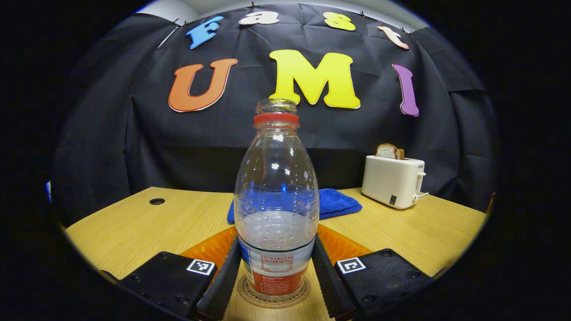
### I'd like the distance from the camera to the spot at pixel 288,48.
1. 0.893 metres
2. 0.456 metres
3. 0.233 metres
2

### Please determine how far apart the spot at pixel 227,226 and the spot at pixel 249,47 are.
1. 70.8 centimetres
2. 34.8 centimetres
1

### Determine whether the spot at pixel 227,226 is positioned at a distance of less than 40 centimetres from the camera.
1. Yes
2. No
1

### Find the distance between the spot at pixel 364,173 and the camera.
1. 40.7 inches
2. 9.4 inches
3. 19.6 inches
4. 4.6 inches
3

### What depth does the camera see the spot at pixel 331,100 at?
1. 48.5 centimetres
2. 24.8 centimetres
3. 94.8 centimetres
1

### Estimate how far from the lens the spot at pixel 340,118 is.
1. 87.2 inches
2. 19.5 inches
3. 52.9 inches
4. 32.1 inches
2

